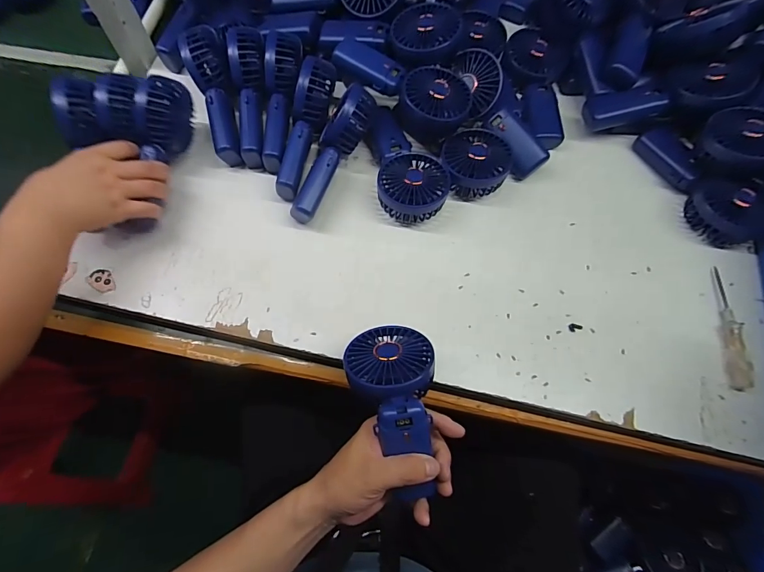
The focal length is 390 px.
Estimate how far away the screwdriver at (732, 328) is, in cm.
44.1
